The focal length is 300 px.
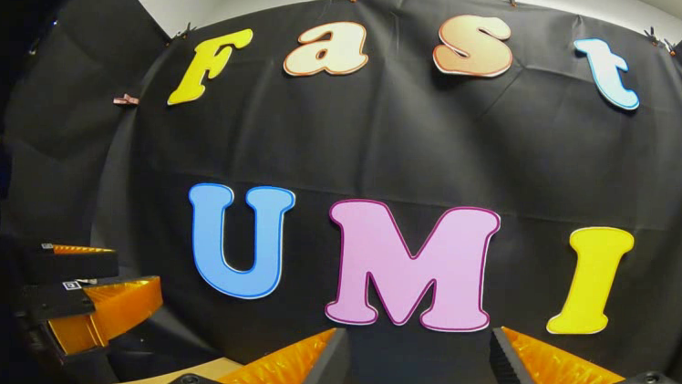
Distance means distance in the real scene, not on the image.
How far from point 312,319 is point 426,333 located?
0.814 ft

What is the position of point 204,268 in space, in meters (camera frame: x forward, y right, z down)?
(0.662, -0.359, 0.208)

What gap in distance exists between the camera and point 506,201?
0.50 m

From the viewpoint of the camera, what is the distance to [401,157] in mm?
574

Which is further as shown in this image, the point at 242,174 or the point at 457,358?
the point at 242,174

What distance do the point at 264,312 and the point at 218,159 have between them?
429 mm

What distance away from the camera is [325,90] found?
656 mm

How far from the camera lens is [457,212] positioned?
0.52 metres

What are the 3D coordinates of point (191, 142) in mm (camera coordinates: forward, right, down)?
(708, -414, -148)

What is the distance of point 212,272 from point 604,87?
3.735ft

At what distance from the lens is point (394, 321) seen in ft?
1.73

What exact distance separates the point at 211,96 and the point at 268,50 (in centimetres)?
20.8

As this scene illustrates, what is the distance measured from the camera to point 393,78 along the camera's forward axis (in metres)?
0.62

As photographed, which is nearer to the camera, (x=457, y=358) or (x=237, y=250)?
(x=457, y=358)

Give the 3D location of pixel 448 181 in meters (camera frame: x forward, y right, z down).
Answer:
(0.539, 0.207, -0.025)

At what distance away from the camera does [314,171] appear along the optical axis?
2.032 feet

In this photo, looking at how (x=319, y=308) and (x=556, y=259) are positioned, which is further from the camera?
(x=319, y=308)

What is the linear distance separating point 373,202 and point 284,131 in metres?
0.28

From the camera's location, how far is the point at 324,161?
2.025ft

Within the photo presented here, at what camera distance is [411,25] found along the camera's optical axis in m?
0.67

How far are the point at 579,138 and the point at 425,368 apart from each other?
67.8cm
